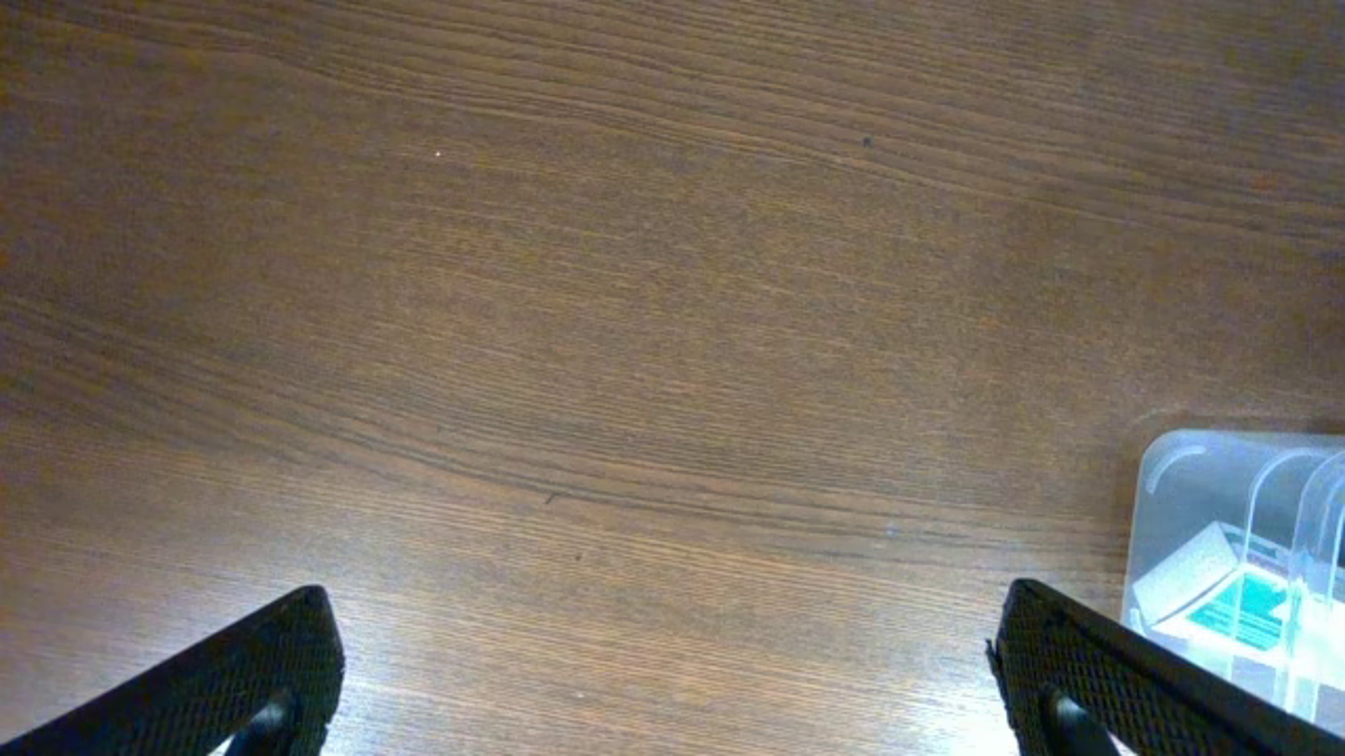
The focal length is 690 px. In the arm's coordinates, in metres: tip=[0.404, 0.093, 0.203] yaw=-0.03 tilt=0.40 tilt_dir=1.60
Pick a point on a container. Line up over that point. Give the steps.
Container: at (1234, 576)
Where the gripper would land: (684, 426)
Offset right in the picture ≈ 0.223 m
Offset up in the picture ≈ -0.053 m
Picture right, in the arm's axes = (cos(yaw), sin(yaw)) = (cos(-0.03), sin(-0.03)) = (1.000, -0.030)
Picture up, in the arm's axes = (-sin(yaw), cos(yaw)) = (0.030, 1.000)
Move = offset right * picture right + offset up * picture up = 0.223 * (1.000, -0.030) + (-0.053) * (0.030, 1.000) = (0.221, -0.060) m
Target = tip + move = (0.404, 0.093) + (0.221, -0.060) = (0.625, 0.033) m
Distance to move = sqrt(0.221^2 + (-0.060)^2) = 0.229 m
Lined up before moving (within 0.02 m)? 0.229 >= 0.02, so no
